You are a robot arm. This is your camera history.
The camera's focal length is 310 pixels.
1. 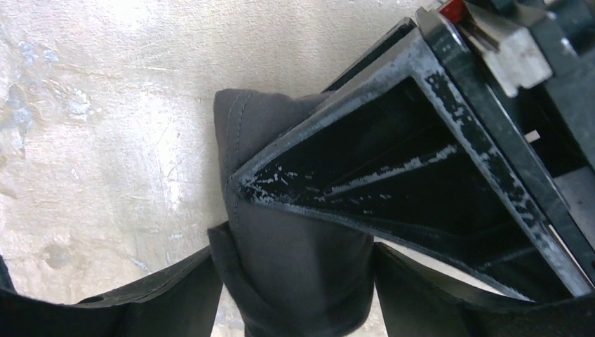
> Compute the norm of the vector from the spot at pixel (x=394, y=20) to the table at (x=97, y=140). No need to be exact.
14 cm.
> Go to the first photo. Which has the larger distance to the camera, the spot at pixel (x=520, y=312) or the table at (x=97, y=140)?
The table at (x=97, y=140).
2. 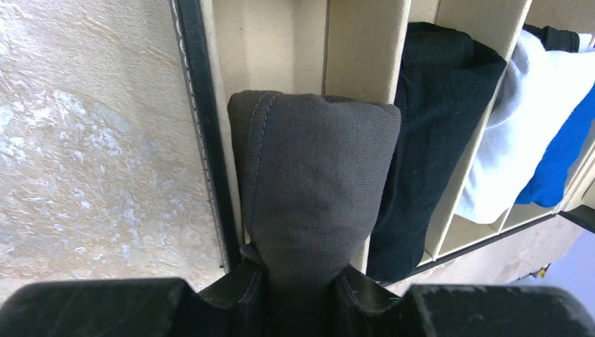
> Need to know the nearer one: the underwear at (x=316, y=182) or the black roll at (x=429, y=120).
The underwear.
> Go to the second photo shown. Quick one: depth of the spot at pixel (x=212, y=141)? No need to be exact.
9 cm.
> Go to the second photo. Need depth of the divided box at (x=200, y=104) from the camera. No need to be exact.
8 cm.
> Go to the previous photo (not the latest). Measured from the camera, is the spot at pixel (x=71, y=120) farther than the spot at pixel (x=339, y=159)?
Yes.
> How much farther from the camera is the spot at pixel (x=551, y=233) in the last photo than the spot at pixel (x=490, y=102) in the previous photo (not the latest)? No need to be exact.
33 cm.
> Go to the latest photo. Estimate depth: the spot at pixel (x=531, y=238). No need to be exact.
37 cm.
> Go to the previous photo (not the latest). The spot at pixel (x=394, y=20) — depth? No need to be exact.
14 cm.
